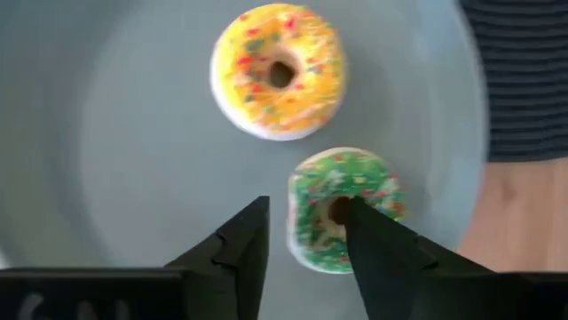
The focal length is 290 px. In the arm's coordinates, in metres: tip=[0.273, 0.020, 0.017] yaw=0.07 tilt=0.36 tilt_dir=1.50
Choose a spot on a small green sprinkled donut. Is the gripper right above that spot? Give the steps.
Small green sprinkled donut: at (342, 209)
Where the gripper would land: (312, 212)
Offset right in the image ~ 0.010 m
Offset up in the image ~ 0.001 m
Image right, in the arm's axes = (cos(yaw), sin(yaw)) = (cos(0.07), sin(0.07)) = (0.998, 0.070)
Image up, in the arm's axes = (-sin(yaw), cos(yaw)) = (-0.070, 0.998)
Move = offset right * image right + offset up * image up = 0.010 * (0.998, 0.070) + 0.001 * (-0.070, 0.998) = (0.010, 0.002) m
New position = tip + move = (0.273, 0.020) + (0.010, 0.002) = (0.283, 0.022) m
Distance to move = sqrt(0.010**2 + 0.002**2) = 0.010 m
Lined up (within 0.02 m)? 0.010 < 0.02, so yes
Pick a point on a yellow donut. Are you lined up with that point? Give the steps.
Yellow donut: at (277, 68)
Where the gripper would land: (312, 212)
Offset right in the image ~ -0.013 m
Offset up in the image ~ 0.056 m
Image right, in the arm's axes = (cos(yaw), sin(yaw)) = (cos(0.07), sin(0.07)) = (0.998, 0.070)
Image up, in the arm's axes = (-sin(yaw), cos(yaw)) = (-0.070, 0.998)
Move = offset right * image right + offset up * image up = -0.013 * (0.998, 0.070) + 0.056 * (-0.070, 0.998) = (-0.017, 0.055) m
New position = tip + move = (0.273, 0.020) + (-0.017, 0.055) = (0.256, 0.075) m
Distance to move = sqrt((-0.017)**2 + 0.055**2) = 0.058 m
Lined up (within 0.02 m)? 0.058 >= 0.02, so no
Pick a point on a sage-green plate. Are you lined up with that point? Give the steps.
Sage-green plate: at (133, 133)
Where the gripper would land: (312, 212)
Offset right in the image ~ -0.078 m
Offset up in the image ~ 0.033 m
Image right, in the arm's axes = (cos(yaw), sin(yaw)) = (cos(0.07), sin(0.07)) = (0.998, 0.070)
Image up, in the arm's axes = (-sin(yaw), cos(yaw)) = (-0.070, 0.998)
Move = offset right * image right + offset up * image up = -0.078 * (0.998, 0.070) + 0.033 * (-0.070, 0.998) = (-0.080, 0.027) m
New position = tip + move = (0.273, 0.020) + (-0.080, 0.027) = (0.193, 0.047) m
Distance to move = sqrt((-0.080)**2 + 0.027**2) = 0.084 m
Lined up (within 0.02 m)? 0.084 >= 0.02, so no
